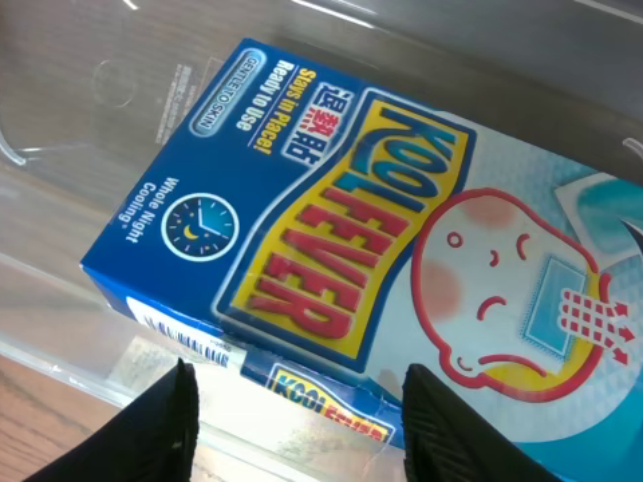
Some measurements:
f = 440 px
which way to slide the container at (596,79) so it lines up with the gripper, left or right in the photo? Left.
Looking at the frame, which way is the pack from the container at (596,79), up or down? Down.
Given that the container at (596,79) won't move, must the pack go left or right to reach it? Right.
